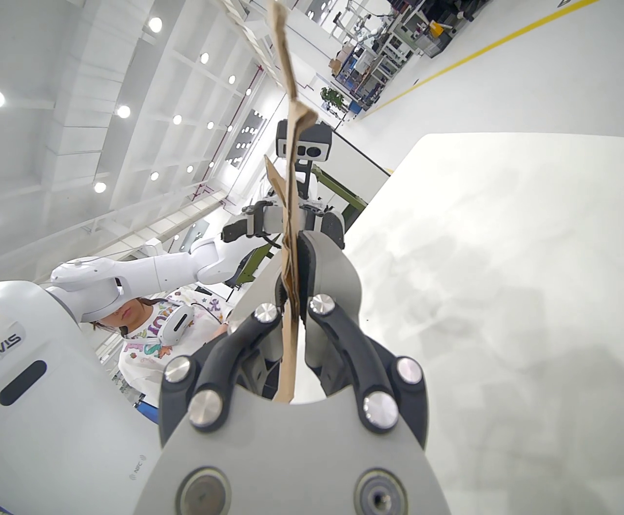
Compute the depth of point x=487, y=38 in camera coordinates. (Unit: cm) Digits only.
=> 188.3
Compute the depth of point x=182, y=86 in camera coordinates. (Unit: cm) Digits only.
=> 471.4
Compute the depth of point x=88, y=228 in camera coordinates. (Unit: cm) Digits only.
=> 455.0
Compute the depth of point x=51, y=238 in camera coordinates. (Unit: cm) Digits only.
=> 387.2
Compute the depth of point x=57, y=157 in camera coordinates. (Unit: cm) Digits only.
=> 349.7
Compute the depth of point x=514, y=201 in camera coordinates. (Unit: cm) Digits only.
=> 24.7
